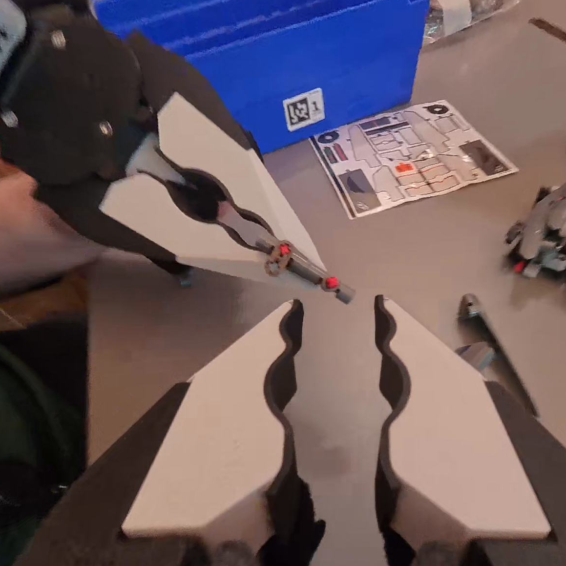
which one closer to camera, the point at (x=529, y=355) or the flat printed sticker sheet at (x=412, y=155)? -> the point at (x=529, y=355)
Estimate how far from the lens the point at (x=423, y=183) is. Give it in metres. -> roughly 0.362 metres
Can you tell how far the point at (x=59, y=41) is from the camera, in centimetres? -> roughly 20.3 centimetres
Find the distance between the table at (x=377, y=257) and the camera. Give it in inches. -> roughly 12.3 inches
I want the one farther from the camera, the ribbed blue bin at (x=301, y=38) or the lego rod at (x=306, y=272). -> the ribbed blue bin
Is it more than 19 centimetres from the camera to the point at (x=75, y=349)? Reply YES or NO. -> YES
